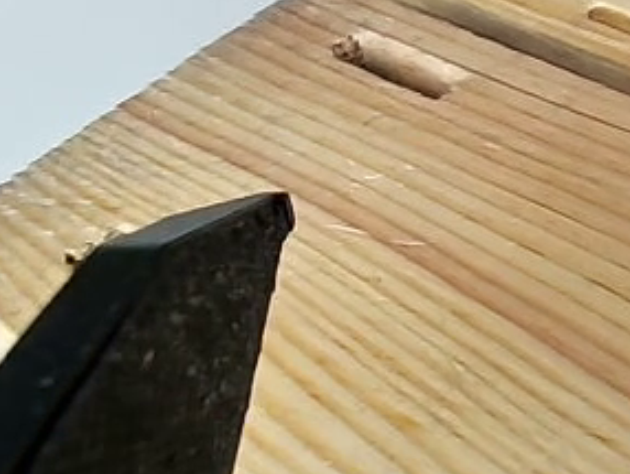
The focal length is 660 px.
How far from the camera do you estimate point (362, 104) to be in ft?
0.593

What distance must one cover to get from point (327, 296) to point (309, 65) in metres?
0.078

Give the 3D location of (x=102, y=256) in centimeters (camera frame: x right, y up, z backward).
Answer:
(-2.0, -0.2, -7.4)

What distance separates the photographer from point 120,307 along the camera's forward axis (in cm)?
6.7

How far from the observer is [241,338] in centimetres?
8.7

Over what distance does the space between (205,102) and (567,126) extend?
0.321 ft

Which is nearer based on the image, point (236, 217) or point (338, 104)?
point (236, 217)

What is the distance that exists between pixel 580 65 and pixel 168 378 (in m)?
0.166

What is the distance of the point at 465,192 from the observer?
15.7 cm

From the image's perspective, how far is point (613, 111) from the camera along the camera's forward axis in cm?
16.6

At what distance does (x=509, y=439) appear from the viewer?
0.399 ft

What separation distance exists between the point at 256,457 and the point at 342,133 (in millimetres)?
82

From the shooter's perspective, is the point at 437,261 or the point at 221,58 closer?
the point at 437,261

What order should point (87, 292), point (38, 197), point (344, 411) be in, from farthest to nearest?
point (38, 197) → point (344, 411) → point (87, 292)

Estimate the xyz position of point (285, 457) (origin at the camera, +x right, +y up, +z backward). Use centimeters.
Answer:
(-0.4, -3.9, -12.8)

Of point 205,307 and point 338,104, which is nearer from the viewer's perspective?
point 205,307

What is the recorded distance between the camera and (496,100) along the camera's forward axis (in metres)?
0.175

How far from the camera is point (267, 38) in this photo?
8.02 inches

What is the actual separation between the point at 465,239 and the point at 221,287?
8.0cm

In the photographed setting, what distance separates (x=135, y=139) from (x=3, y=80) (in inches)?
3.25

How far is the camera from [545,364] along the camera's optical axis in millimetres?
129

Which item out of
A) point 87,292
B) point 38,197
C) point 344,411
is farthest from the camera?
point 38,197

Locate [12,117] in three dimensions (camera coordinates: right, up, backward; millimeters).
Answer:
(-90, 38, -230)
